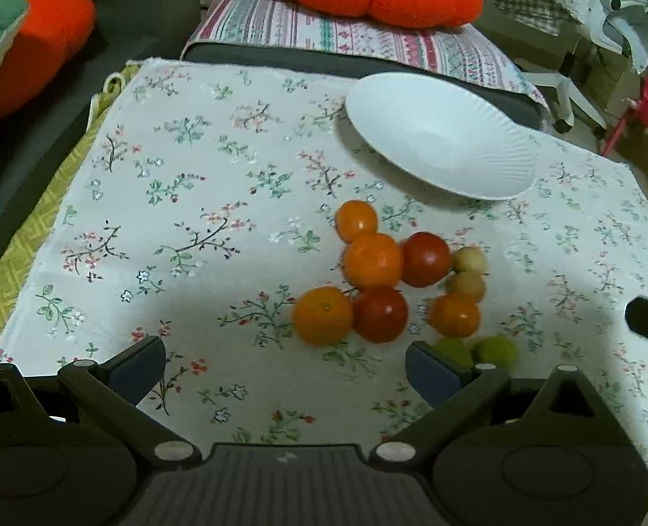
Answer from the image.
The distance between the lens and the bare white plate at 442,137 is 0.406 m.
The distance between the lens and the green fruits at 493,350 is 0.238 m.
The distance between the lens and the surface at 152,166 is 0.311 m.
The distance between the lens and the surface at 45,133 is 0.285 m.
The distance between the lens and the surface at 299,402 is 0.219 m.
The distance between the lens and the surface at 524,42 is 1.630 m.
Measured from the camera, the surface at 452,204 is 0.350 m away.
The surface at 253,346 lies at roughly 0.236 m from the camera.
